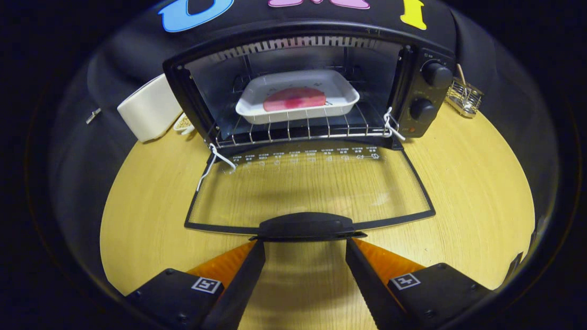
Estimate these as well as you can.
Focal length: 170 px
The depth of pixel 417,119 is 0.175 m.
In camera coordinates, pixel 272,180 has a depth of 0.223 m.
The range from the camera to pixel 399,171 is 0.208 m.
The depth of pixel 258,255 is 0.122 m.
The camera sees pixel 433,105 at a depth of 0.157 m.
In this image, the depth of pixel 265,132 is roughly 0.202 m.
Between pixel 272,180 and pixel 399,171, the distance is 0.174 m.
Along the camera's viewing axis, pixel 205,233 is 0.186 m out.
